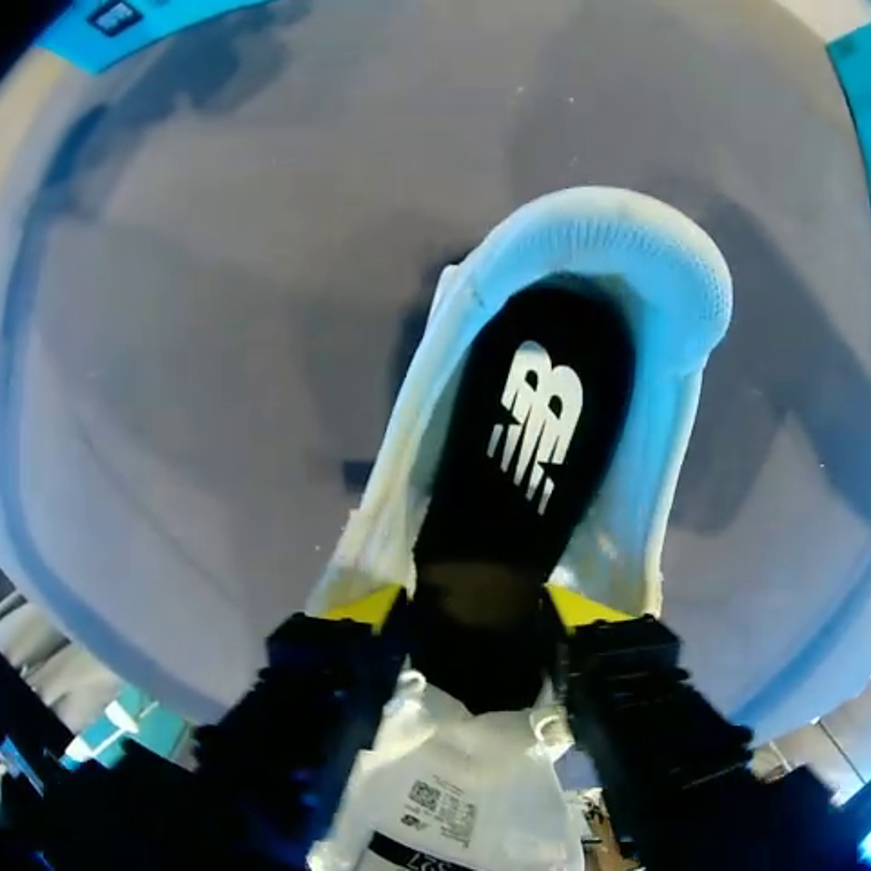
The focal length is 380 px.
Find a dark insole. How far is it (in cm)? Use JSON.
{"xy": [545, 394], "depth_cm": 13.1}
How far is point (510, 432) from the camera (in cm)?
13.5
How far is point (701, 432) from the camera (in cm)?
18.2
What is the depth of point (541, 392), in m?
0.131
